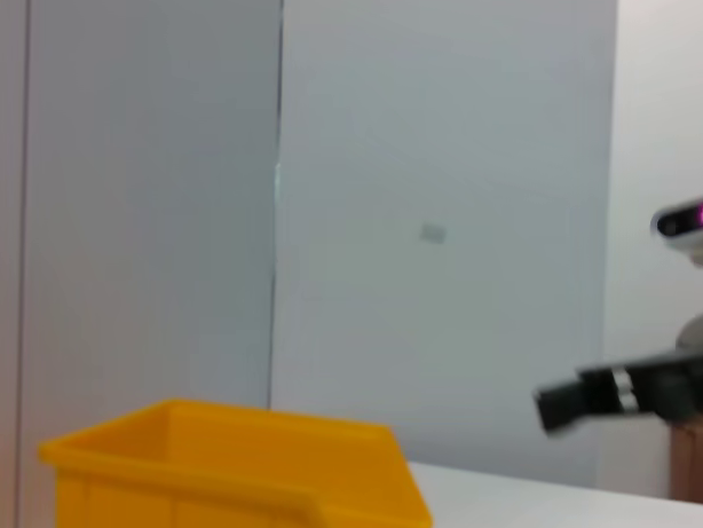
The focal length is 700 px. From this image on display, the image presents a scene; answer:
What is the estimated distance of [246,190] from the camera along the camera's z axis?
0.804 metres

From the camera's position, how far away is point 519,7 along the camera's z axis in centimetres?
80.8

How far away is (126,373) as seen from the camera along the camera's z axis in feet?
2.007

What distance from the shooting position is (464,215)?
836 mm

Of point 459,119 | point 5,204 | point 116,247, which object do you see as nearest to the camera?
point 5,204

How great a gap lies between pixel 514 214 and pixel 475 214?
0.146 feet

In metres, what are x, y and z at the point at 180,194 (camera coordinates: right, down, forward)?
(-0.167, -0.068, 0.680)

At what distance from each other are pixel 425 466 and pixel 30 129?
20.73 inches

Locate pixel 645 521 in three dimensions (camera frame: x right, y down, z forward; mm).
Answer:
(267, 235, 646)

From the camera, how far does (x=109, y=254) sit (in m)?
0.586

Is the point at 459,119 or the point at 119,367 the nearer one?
the point at 119,367

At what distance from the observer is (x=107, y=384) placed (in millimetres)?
589

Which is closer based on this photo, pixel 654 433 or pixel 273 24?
pixel 273 24

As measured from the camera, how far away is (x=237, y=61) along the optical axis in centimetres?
77.7

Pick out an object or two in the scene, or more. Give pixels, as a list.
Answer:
- yellow bin (244, 470)

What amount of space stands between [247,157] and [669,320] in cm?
195.8

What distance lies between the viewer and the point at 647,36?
225.9 cm

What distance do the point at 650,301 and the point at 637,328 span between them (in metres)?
0.099
